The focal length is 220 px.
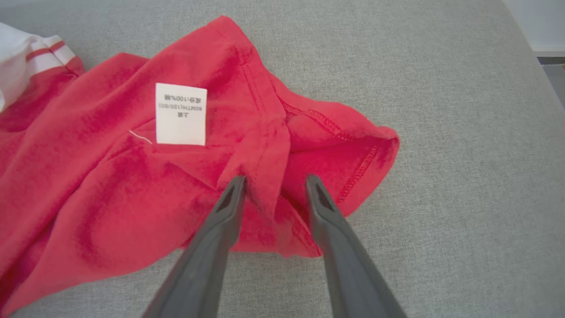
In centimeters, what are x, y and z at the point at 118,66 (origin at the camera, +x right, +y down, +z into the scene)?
(-12.0, -8.1, 15.4)

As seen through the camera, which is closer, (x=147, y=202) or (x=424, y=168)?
(x=147, y=202)

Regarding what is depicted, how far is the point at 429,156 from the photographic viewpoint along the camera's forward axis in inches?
6.68

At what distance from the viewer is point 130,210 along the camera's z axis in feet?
0.441

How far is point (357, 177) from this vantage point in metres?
0.145

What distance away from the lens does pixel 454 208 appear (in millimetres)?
161

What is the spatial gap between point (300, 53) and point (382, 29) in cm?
8.7

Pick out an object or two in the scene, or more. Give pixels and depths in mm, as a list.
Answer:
- white care label (181, 114): 126 mm
- red hem (335, 145): 144 mm

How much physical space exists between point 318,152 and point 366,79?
0.089 meters

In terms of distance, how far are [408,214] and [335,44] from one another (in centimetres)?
15.8

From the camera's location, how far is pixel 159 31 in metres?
0.197

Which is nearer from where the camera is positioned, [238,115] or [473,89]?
[238,115]

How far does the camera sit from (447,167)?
16.8 cm

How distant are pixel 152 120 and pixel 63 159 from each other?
0.216 ft

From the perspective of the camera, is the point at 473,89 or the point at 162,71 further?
the point at 473,89

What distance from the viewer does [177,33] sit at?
0.641 ft

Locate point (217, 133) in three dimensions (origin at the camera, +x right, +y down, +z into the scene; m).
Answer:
(-0.045, -0.030, 0.150)

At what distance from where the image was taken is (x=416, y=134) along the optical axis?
6.83 inches
